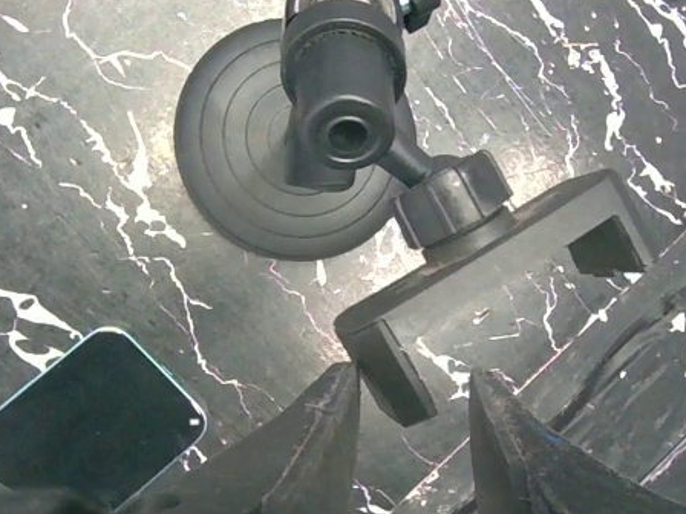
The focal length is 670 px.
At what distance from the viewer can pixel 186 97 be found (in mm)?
317

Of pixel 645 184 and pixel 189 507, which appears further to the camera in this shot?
pixel 645 184

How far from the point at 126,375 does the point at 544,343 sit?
216 millimetres

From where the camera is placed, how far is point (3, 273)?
0.314m

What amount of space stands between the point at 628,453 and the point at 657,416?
0.093 ft

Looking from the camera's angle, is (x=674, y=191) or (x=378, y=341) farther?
(x=674, y=191)

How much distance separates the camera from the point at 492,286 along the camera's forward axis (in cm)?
13.6

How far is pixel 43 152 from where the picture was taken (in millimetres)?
313

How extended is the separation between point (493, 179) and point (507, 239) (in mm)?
15

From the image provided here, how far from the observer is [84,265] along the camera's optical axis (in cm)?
31.9

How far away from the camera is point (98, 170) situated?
0.318 meters

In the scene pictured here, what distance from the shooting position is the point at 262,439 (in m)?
0.099

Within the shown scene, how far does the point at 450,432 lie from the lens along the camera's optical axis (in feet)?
1.157

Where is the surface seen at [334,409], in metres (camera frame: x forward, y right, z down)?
(0.111, -0.001, 0.026)

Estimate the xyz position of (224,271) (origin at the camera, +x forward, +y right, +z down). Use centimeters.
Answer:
(32.8, -5.6, 0.7)

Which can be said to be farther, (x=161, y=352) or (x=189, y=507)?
(x=161, y=352)

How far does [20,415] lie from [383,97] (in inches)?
10.28

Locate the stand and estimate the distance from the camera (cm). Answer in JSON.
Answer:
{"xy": [342, 97], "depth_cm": 12.9}
